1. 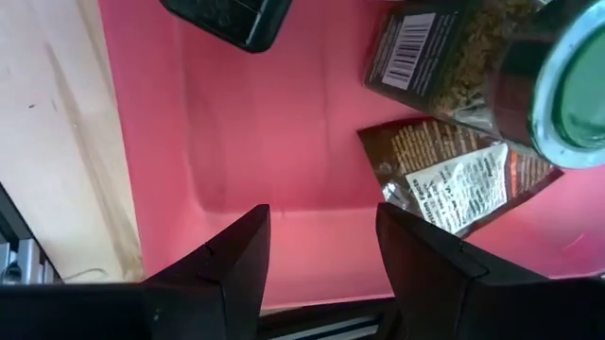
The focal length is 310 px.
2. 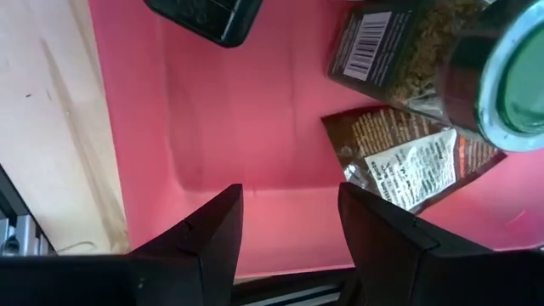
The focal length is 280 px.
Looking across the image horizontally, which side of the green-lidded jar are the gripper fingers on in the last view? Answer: left
